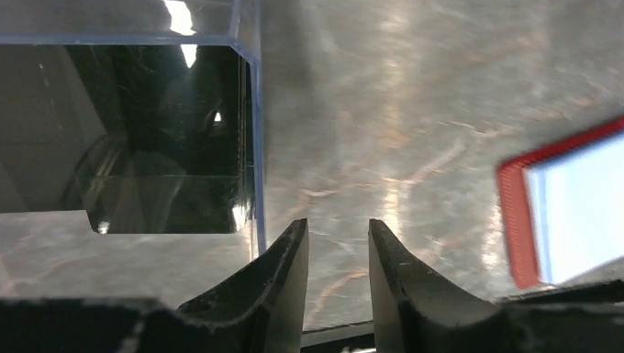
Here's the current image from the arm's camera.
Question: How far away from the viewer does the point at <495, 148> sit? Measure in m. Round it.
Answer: That's 0.18 meters.

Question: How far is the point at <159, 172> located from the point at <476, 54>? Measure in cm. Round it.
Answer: ~13 centimeters

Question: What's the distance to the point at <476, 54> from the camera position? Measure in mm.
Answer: It's about 148 millimeters away.

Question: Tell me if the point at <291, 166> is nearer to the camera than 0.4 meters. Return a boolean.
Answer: True

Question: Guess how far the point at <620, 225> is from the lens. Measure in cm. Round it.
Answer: I'd say 20 centimeters.

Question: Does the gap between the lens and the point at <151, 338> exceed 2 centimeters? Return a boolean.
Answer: True

